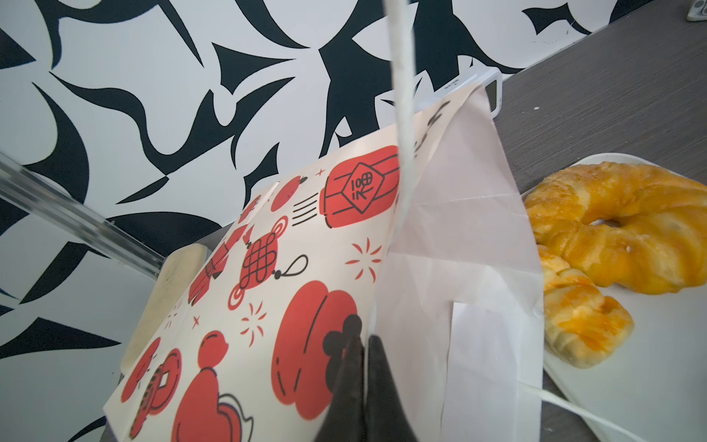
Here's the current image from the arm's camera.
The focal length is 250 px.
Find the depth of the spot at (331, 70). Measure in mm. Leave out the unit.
415
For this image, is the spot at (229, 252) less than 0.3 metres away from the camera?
Yes
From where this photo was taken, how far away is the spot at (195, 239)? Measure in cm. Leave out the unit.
52.7
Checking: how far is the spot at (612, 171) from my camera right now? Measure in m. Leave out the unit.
0.242
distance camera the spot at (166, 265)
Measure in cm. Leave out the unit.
38.7
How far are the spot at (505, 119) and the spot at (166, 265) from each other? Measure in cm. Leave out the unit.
58.2
